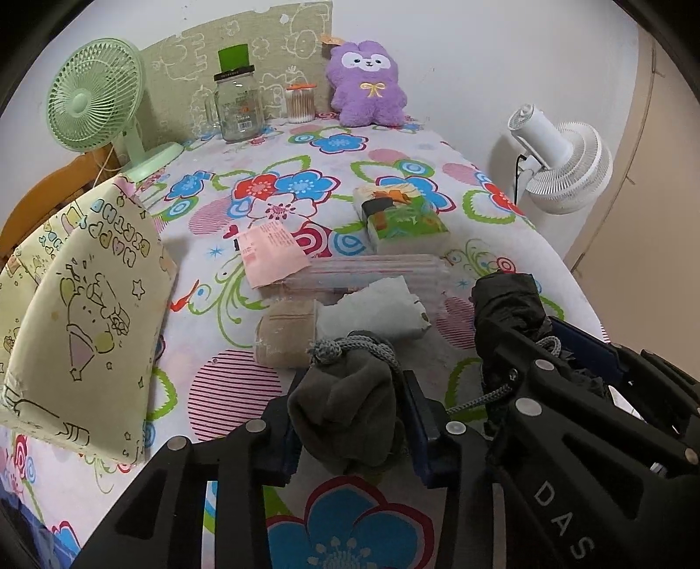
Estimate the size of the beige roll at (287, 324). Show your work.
True span ≈ 3.9 cm
Endpoints: (280, 368), (292, 299)
Span in pixels = √((292 − 280)² + (368 − 299)²) = 70 px
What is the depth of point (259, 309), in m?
0.164
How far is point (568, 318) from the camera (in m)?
0.157
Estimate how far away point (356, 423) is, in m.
0.079
